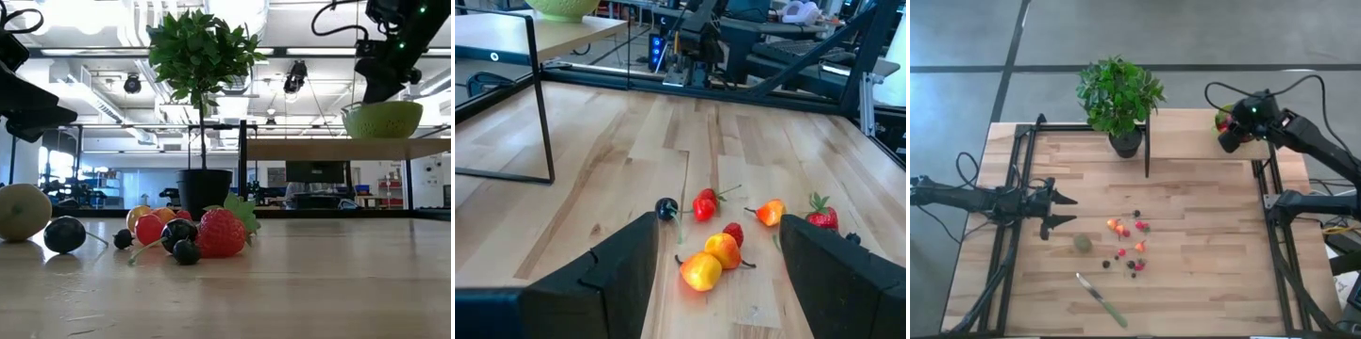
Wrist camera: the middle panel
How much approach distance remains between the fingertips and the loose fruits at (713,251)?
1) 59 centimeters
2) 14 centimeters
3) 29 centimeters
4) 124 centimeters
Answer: 2
